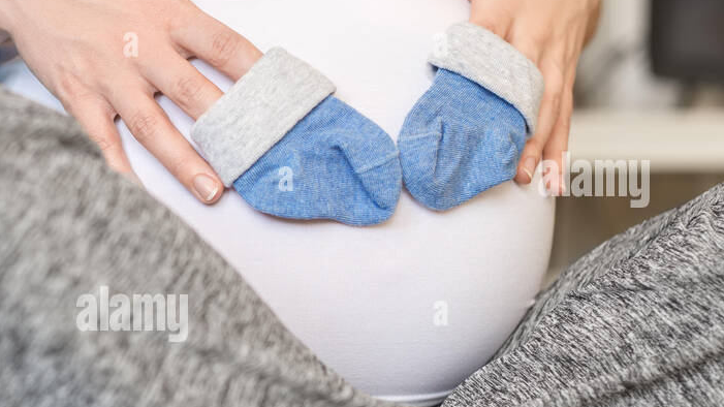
Find the true width of the blue baby sock at (297,147). In mm, please. Just the number.

63

Depth of the pair of baby booties from the viewer? In mm, please. Just the number.

760

If I drew a straight line from the gray sock cuff at (258,113) to the pair of baby booties at (354,151), how long would it be? In mm, please. Just the number.

46

How far is the gray sock cuff at (258,113) from where the picture was taken? In mm, please. Just the number.

760

I'd like the real length of the pair of baby booties, please. In mm, please. Just the number.

149

